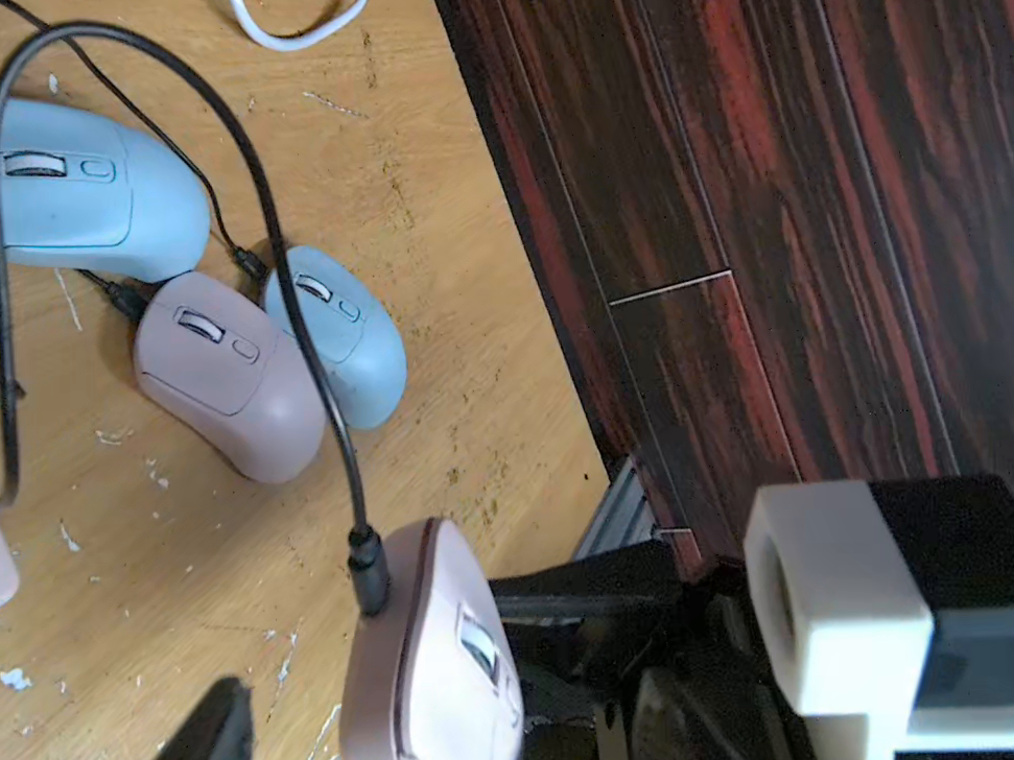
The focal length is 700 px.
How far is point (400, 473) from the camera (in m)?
0.42
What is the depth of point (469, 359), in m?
0.51
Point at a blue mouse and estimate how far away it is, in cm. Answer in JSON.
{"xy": [358, 341], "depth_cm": 36.8}
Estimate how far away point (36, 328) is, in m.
0.27
